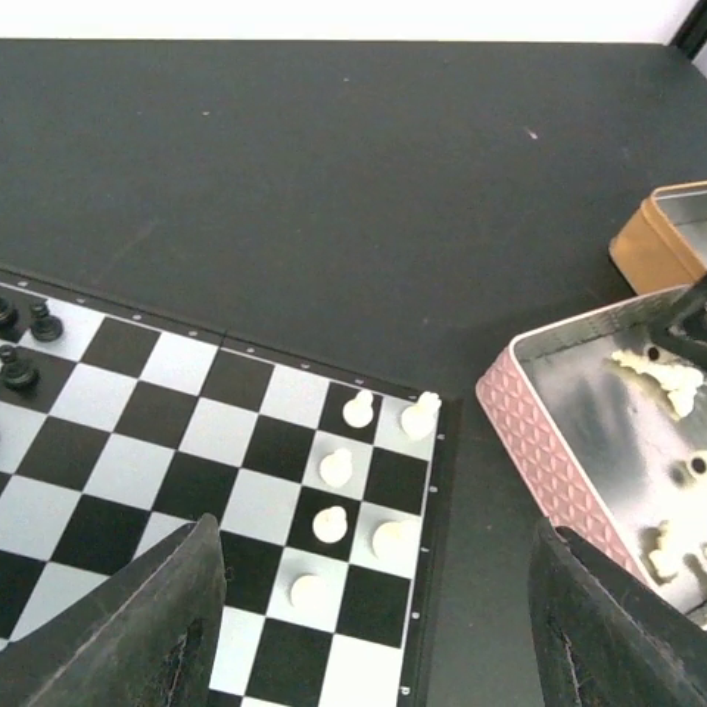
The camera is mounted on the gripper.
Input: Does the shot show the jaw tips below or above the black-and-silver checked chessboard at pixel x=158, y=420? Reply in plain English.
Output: The jaw tips appear below the black-and-silver checked chessboard at pixel x=158, y=420 in the shot.
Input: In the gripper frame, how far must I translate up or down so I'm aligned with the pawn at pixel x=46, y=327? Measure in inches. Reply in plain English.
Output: For the arm to point straight at the pawn at pixel x=46, y=327, its up/down shift in the gripper's frame is 1.7 in down.
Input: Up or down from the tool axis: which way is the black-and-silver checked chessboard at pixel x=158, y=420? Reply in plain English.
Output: For pointing at the black-and-silver checked chessboard at pixel x=158, y=420, the required vertical shift in the end effector's frame is down.
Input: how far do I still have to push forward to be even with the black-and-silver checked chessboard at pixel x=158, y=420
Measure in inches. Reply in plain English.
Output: Measured along the approach axis, the fingertips are short of the black-and-silver checked chessboard at pixel x=158, y=420 by 6.8 in.
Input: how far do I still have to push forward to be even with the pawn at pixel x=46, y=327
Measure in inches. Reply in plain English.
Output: Measured along the approach axis, the fingertips are short of the pawn at pixel x=46, y=327 by 7.8 in.
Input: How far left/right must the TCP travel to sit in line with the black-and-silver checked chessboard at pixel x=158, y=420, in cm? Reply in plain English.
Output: Taken left-right from the claw, the black-and-silver checked chessboard at pixel x=158, y=420 is located 11.2 cm left.
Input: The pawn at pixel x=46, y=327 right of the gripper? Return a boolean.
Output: false
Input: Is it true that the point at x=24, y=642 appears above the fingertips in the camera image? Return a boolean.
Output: False.
